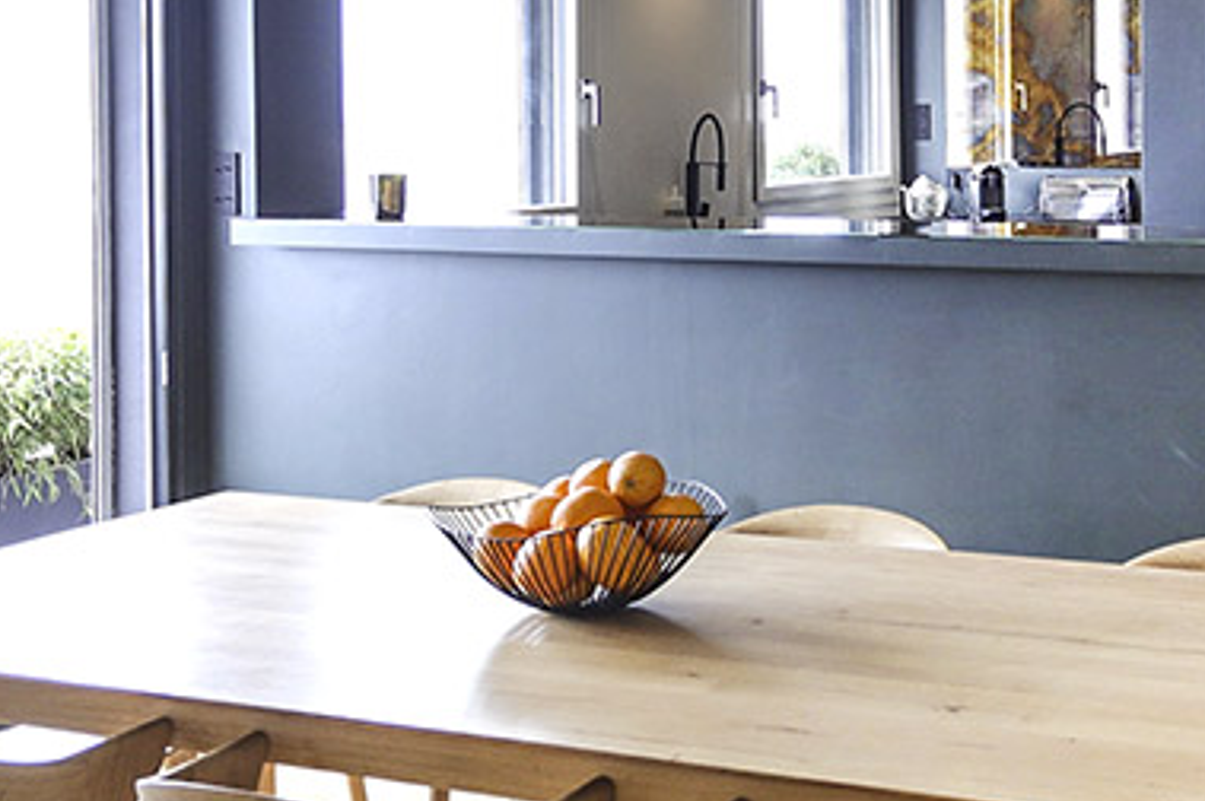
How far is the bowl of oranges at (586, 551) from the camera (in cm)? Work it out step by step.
Edge pixels: (433, 522), (722, 522)
Actual span ≈ 35.8 cm
Span in the image = 722 - 433 = 289 px
Focal length ≈ 2360 px
Distance from the camera = focal length × actual span / span in the image = 2360 × 35.8 / 289 = 292.3 cm
